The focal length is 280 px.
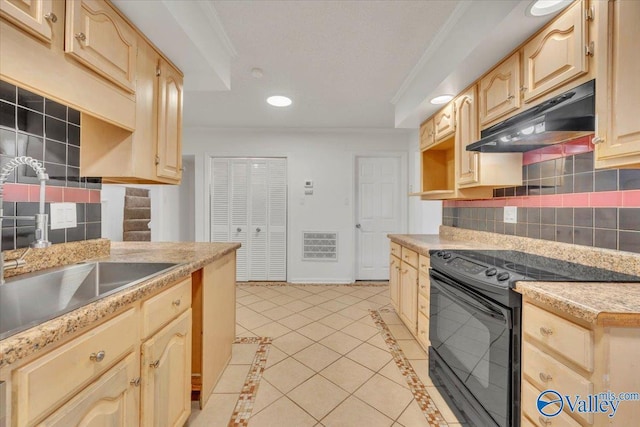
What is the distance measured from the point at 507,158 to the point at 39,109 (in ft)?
8.75

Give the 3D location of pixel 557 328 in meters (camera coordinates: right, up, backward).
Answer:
(0.82, -0.40, -0.95)

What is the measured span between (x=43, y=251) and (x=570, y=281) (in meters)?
2.22

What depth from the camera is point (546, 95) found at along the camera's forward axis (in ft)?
4.64

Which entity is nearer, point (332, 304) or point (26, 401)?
point (26, 401)

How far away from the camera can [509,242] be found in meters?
2.01

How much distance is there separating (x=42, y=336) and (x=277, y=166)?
12.1 ft

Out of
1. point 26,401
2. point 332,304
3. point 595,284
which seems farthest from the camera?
point 332,304

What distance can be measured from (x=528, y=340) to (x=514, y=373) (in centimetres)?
17

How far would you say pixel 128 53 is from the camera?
139 centimetres

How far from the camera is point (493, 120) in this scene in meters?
1.80

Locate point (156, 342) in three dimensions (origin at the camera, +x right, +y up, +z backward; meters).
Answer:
(-0.64, -0.51, -1.09)

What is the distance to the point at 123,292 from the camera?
91 cm

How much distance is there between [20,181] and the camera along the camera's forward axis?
1.18 metres

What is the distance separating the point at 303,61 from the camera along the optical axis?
2.23 metres

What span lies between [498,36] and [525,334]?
1.48 metres

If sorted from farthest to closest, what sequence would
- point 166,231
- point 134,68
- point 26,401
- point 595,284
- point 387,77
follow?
point 166,231 → point 387,77 → point 134,68 → point 595,284 → point 26,401

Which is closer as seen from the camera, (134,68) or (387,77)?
(134,68)

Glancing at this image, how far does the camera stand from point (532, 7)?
49.9 inches

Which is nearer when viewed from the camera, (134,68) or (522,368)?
(522,368)

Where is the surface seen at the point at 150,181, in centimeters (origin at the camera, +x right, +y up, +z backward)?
(-107, 20, -175)

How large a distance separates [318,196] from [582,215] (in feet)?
9.98

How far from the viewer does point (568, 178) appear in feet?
5.23
